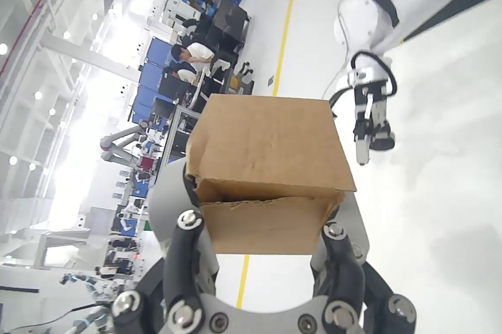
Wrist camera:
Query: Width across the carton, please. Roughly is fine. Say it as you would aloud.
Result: eight centimetres
